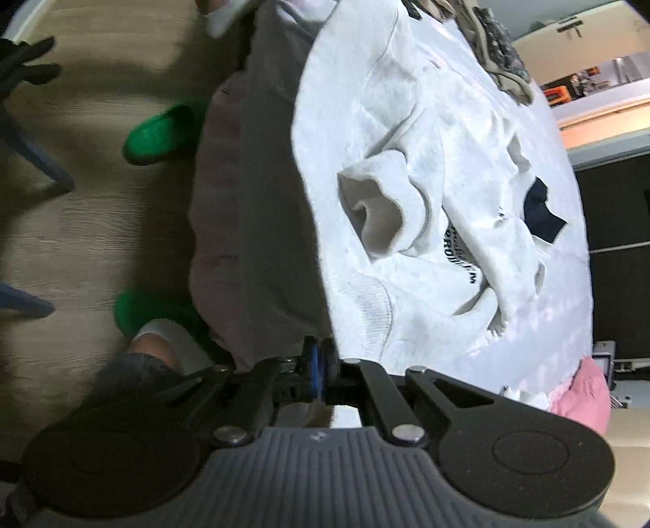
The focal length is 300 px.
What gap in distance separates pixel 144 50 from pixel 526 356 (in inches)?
48.56

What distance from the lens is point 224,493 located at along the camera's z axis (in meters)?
0.038

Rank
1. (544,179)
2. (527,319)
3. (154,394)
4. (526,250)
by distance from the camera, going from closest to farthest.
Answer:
1. (154,394)
2. (526,250)
3. (527,319)
4. (544,179)

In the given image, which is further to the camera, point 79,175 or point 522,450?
point 79,175

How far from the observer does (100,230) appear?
0.531 metres

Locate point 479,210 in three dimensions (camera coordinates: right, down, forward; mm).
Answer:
(218, -84, 363)

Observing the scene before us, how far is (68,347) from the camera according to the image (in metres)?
0.472

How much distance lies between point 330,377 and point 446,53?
0.673 m

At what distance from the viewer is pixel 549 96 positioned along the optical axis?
237.5cm

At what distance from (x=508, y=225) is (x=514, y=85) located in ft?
1.780

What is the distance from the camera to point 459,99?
0.367 metres

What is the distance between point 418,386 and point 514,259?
0.440m

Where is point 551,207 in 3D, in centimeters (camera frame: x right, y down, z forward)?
(71.9, -20.2, 70.9)

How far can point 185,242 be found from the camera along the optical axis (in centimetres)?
63.5

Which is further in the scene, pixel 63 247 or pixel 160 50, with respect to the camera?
pixel 160 50

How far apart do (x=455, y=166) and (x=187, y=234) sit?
0.568 m

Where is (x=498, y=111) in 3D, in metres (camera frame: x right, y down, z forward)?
(0.430, -0.389, 0.554)

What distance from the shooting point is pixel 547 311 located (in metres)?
0.591

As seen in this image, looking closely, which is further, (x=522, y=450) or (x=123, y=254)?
(x=123, y=254)

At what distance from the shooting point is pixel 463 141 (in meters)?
0.351

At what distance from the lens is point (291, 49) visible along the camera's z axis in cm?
26.3

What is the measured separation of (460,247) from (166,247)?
1.927 ft

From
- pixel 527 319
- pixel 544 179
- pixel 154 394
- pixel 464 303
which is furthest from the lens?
pixel 544 179
